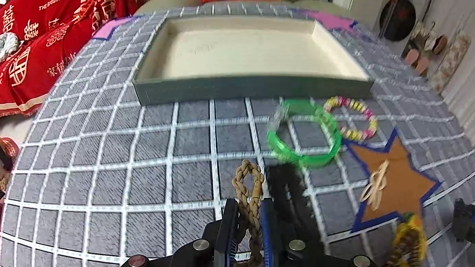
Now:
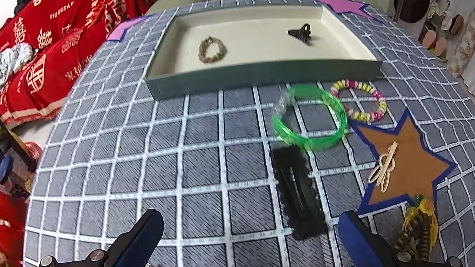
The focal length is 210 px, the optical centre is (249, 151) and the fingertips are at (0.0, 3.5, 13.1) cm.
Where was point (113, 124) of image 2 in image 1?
[96, 128]
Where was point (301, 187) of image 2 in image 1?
[297, 205]
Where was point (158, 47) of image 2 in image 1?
[147, 49]
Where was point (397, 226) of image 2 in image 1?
[388, 243]
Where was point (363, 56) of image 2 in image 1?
[353, 74]
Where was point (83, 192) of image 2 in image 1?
[61, 201]
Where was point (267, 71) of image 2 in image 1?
[259, 83]
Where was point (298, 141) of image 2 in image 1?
[293, 158]
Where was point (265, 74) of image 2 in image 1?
[258, 87]
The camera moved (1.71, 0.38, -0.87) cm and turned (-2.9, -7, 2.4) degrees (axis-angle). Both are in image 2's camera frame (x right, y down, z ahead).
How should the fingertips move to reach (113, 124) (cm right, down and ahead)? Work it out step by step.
In image 1: (96, 128)
Lens distortion: too large to triangulate
Estimated depth ~ 21.8 cm
Right of the camera ~ -16.8 cm
Down from the camera ~ -3.3 cm
Offset = (right, down, depth) - fingertips = (-16.8, -3.3, 21.8) - (0.0, 3.5, 13.1) = (-16.8, -6.8, 8.7) cm
If I closed now, would that point be between the fingertips? no
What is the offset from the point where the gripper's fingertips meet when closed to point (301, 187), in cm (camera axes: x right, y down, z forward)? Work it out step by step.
In image 1: (297, 205)
Lens distortion: small
Without the rotation = (297, 205) rotated by (2.9, 7, -2.4) degrees = (326, 193)
Shift in x = 326 - 301 = 25 px
Pixels from centre = 326 - 249 = 77 px
Depth = (focal length * move right - pixels from centre * move ahead) / shift = (210 * 1.71 - 77 * (-0.87)) / 25 = (359.1 - (-66.99)) / 25 = 426.09 / 25 = 17.0 cm
Right of the camera = (x - centre x) * depth / focal length = (301 - 249) * 17.0 / 210 = 4.2 cm
Down from the camera = (y - centre y) * depth / focal length = (187 - 151) * 17.0 / 210 = 2.9 cm
Offset = (right, down, depth) - fingertips = (4.2, 2.9, 17.0) - (0.0, 3.5, 13.1) = (4.2, -0.6, 3.9) cm
If I closed now, would that point be between the fingertips? no
